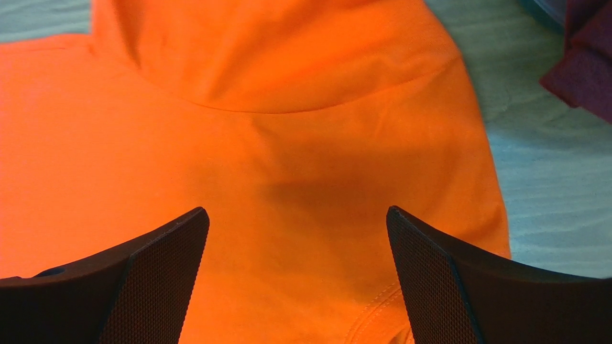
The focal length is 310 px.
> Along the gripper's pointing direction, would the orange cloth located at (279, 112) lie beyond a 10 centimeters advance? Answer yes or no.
no
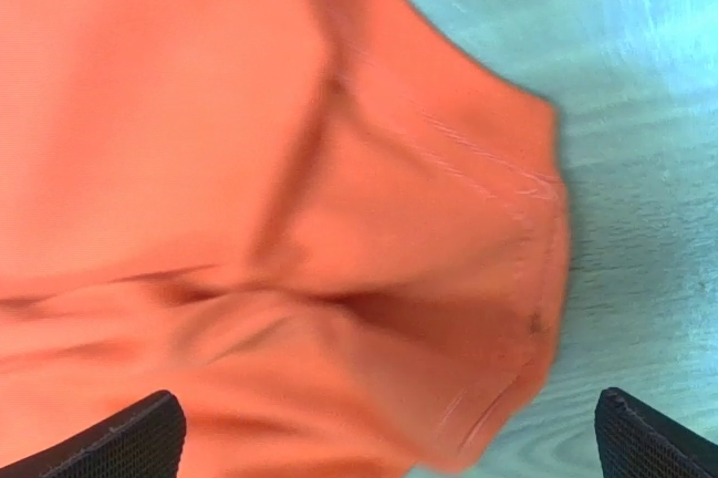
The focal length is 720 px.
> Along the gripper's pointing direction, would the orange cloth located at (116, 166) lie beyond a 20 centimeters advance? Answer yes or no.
no
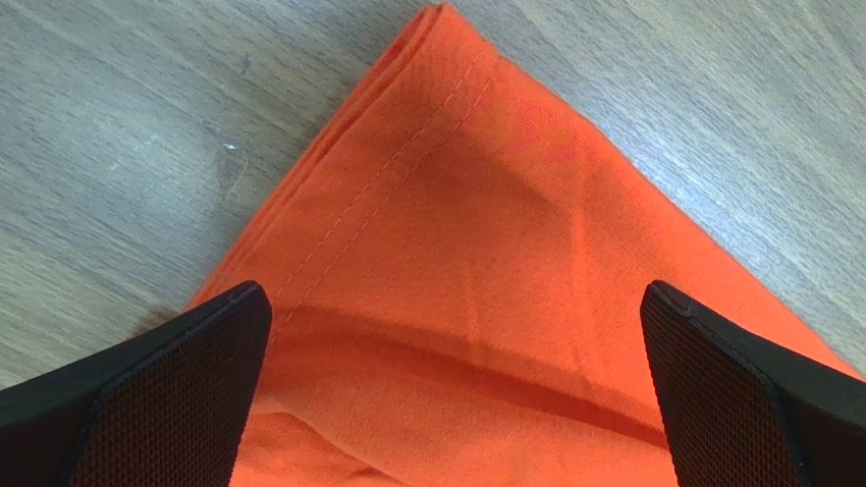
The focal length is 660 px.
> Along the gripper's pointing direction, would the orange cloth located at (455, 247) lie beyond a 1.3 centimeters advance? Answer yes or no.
yes
